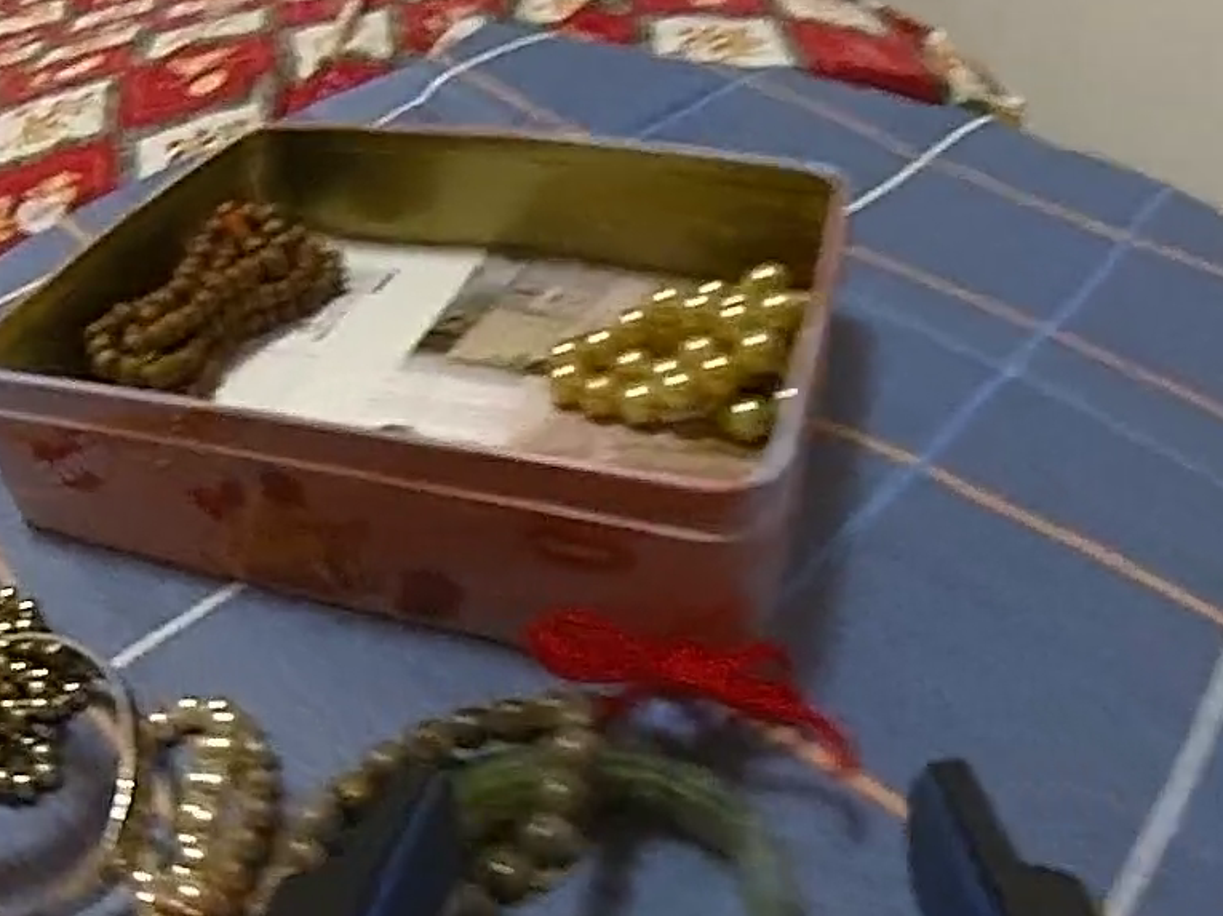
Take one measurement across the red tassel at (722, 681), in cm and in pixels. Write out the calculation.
Actual span ≈ 5.4 cm
Opposite edges: (542, 619), (829, 718)
Span in pixels = √((829 - 542)² + (718 - 619)²) = 304 px
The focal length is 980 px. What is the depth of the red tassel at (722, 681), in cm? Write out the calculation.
Depth = focal length · actual span / span in pixels = 980 · 5.4 / 304 = 17.4 cm
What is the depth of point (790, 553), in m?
0.22
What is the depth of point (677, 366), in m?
0.25
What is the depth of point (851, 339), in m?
0.29
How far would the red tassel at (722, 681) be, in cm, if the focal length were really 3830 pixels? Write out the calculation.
Depth = focal length · actual span / span in pixels = 3830 · 5.4 / 304 = 68.0 cm
